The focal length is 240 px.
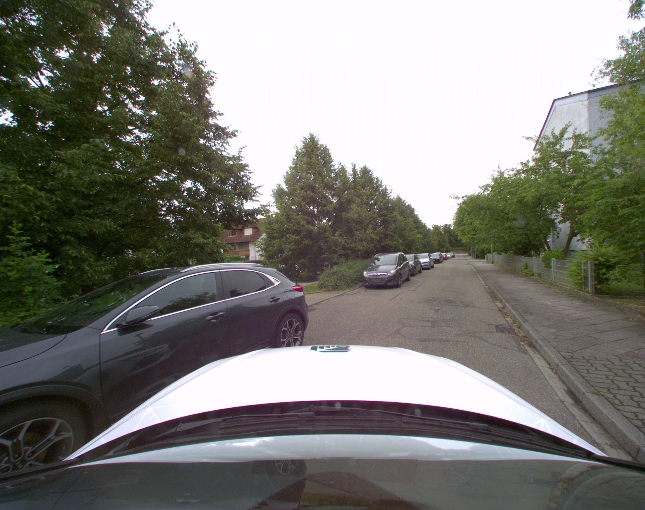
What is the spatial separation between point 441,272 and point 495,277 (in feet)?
16.0

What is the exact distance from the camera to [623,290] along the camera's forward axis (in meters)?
6.64

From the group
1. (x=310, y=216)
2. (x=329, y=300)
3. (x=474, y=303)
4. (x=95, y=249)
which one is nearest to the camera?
(x=95, y=249)

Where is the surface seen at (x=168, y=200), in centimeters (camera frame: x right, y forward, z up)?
(-436, 664, 143)

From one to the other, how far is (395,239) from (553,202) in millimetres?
11669

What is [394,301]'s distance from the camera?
25.0 ft

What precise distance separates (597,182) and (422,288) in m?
8.27

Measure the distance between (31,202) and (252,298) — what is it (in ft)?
14.5

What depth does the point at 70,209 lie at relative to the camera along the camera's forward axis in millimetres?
4894

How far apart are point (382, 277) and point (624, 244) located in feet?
22.4

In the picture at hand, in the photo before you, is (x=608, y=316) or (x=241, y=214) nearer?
(x=608, y=316)

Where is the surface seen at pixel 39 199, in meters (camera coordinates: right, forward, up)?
(-4.89, 4.11, 0.92)

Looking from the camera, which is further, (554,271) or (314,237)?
(314,237)

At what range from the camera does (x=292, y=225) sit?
14746 mm

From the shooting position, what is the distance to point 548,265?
9.51 meters

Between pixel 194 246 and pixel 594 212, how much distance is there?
33.4 ft

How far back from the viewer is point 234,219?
8.05 metres

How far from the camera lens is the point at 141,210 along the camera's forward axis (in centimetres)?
604

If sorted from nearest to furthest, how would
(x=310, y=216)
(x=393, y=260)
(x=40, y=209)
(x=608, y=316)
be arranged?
1. (x=40, y=209)
2. (x=608, y=316)
3. (x=393, y=260)
4. (x=310, y=216)

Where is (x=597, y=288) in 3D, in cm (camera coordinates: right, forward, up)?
(739, 659, -95)

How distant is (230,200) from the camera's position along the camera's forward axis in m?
8.07

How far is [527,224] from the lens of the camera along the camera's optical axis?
14.0m

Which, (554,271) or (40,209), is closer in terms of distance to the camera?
(40,209)
